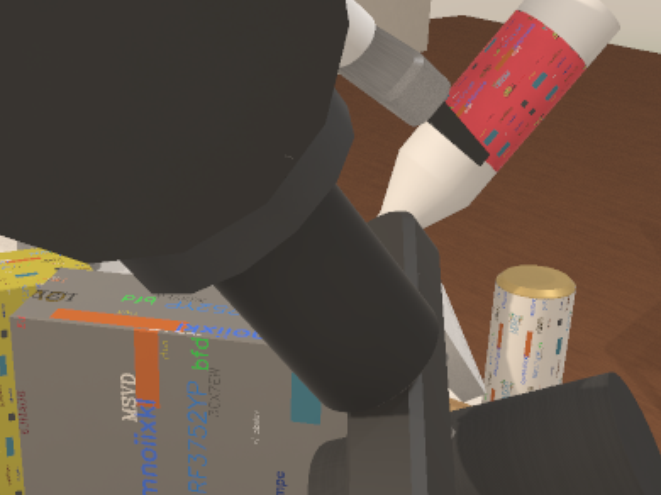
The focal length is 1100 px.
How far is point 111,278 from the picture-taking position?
0.54m

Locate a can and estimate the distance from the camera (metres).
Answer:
(527, 331), 0.752 metres

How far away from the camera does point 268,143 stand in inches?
9.99

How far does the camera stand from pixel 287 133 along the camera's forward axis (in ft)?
0.83

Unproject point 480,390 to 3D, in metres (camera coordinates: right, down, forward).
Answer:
(0.057, 0.055, 0.426)

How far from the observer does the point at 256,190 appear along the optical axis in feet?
0.84

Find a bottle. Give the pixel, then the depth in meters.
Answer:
[502, 97], 0.920 meters

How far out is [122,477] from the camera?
0.51 meters

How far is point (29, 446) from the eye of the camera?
51.2 centimetres

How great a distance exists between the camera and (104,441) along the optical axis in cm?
50.4

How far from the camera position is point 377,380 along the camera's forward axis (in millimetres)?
333
